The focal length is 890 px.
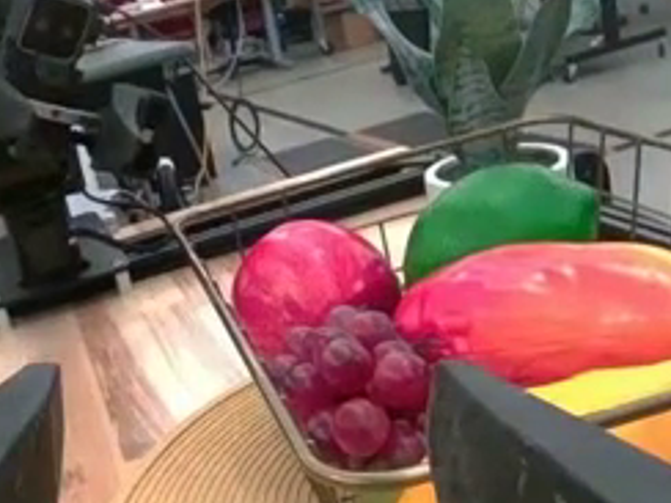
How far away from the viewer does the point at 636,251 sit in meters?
0.363

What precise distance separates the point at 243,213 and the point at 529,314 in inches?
20.63

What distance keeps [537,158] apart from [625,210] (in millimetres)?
74

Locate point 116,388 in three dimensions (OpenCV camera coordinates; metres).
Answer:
(-0.148, 0.093, 0.588)

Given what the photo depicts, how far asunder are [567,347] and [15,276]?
575 mm

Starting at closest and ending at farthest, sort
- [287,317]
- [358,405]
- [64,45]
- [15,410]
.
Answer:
[15,410], [358,405], [287,317], [64,45]

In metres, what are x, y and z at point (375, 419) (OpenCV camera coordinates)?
(0.013, 0.060, 0.330)

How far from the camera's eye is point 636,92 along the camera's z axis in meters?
4.593

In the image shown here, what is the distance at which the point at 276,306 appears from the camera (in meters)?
0.413

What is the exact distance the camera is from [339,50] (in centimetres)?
599.2

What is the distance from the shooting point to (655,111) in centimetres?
424.6

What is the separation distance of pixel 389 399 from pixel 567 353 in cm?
6.5

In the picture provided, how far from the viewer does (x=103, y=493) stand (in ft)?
1.548

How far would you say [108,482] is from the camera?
0.483 meters

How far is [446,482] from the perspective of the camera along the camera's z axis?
0.104 m

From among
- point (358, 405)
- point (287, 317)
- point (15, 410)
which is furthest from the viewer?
point (287, 317)

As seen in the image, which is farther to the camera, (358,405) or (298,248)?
(298,248)

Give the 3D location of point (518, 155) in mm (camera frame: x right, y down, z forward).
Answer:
(115, -63, 616)

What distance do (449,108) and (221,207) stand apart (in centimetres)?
28.7

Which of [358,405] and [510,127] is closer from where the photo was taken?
[358,405]

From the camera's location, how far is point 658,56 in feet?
16.913

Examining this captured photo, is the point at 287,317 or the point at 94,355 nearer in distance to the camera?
the point at 287,317

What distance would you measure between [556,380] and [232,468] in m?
0.196
